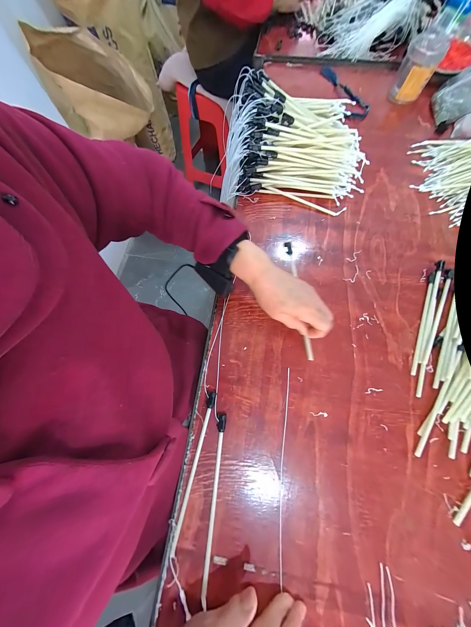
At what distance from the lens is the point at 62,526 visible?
0.367 feet

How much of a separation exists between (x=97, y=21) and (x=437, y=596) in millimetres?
1929

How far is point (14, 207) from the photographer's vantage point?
9.7cm

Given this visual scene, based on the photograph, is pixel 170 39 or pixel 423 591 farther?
pixel 170 39

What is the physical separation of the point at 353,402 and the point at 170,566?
1.080 ft

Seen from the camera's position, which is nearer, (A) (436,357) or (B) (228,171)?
(A) (436,357)

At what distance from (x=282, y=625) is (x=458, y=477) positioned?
29.1 cm

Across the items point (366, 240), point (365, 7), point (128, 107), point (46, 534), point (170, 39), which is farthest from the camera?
point (170, 39)

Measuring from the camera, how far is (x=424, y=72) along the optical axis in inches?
19.24

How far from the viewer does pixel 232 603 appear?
0.217 m

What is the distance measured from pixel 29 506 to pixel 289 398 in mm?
287

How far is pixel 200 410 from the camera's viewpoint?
311mm

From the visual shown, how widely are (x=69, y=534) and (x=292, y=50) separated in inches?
45.53

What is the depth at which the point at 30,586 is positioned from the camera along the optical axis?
0.100 meters

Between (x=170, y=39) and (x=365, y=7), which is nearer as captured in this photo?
(x=365, y=7)

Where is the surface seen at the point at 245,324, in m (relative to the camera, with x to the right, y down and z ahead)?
(0.018, 0.020, 0.354)

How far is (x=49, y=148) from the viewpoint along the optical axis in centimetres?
15.5

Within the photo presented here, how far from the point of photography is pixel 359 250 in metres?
0.397

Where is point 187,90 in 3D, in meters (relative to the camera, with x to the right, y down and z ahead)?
(-0.215, -0.996, 0.889)

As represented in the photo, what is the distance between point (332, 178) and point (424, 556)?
0.617m

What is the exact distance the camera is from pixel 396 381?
1.043 ft

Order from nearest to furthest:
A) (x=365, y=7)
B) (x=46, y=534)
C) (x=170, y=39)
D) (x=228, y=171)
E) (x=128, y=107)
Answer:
1. (x=46, y=534)
2. (x=228, y=171)
3. (x=365, y=7)
4. (x=128, y=107)
5. (x=170, y=39)

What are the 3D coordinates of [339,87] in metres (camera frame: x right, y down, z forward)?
(0.293, -0.639, 0.561)
